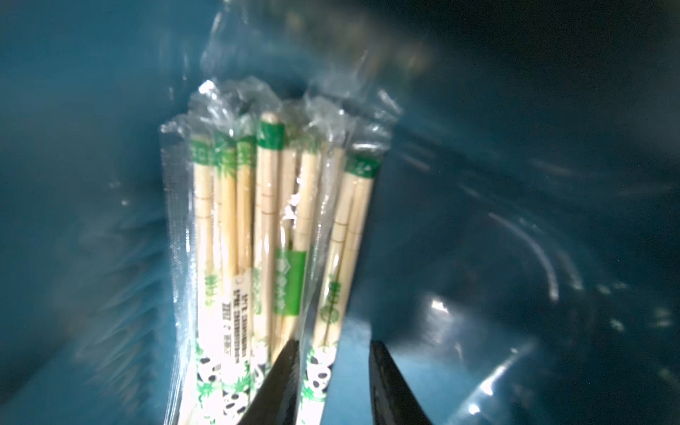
### How long is the green label at (289, 259) in reality?
A. 2.5 centimeters B. 4.7 centimeters C. 16.7 centimeters D. 8.9 centimeters
A. 2.5 centimeters

